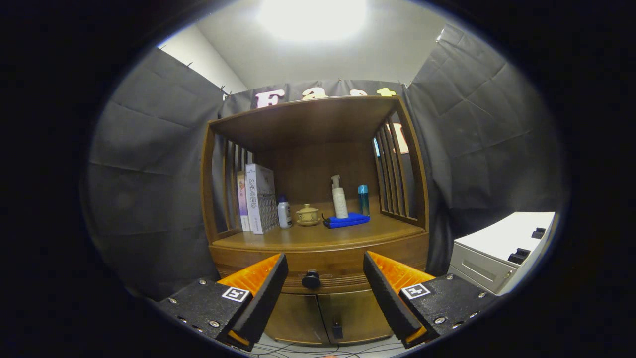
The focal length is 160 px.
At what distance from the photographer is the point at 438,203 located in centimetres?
96.5

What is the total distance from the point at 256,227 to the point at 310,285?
0.887 feet

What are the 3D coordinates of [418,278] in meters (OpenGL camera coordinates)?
(0.066, -0.073, -0.078)

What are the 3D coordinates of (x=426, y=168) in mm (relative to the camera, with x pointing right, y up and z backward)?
(812, 155, -1076)

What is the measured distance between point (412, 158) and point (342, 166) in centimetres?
37.0

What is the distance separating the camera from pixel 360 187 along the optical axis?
1.881ft

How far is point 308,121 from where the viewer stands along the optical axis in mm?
461

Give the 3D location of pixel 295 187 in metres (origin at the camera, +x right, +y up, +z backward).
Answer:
(-0.111, -0.010, -0.677)

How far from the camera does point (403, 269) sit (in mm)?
98

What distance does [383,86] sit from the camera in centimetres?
138.9

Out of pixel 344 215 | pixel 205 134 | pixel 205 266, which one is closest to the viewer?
pixel 205 134

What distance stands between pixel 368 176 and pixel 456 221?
755mm

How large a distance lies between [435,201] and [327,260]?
107.1cm

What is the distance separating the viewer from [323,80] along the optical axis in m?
1.436

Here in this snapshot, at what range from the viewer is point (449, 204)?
839 mm

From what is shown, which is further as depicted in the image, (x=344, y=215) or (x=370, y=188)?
(x=370, y=188)

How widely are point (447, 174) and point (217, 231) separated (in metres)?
1.275

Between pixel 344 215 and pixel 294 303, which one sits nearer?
pixel 294 303

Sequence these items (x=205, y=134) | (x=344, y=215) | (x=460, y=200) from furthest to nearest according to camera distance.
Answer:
(x=460, y=200), (x=344, y=215), (x=205, y=134)

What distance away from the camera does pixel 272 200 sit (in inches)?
22.63

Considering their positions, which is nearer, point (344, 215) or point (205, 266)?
point (344, 215)

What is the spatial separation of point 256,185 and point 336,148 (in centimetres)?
39.1

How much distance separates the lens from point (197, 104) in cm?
83.4
